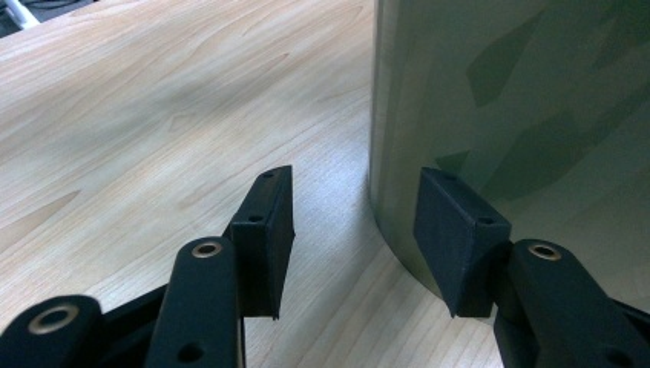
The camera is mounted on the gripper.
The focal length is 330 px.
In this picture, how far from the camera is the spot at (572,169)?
0.081 m
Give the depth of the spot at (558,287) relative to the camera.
0.060 m
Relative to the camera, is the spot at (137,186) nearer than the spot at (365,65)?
yes
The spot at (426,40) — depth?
0.085 m
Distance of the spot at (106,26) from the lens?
0.290 m
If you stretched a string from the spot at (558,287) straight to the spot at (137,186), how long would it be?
0.208 m
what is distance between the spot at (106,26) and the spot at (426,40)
0.317 m
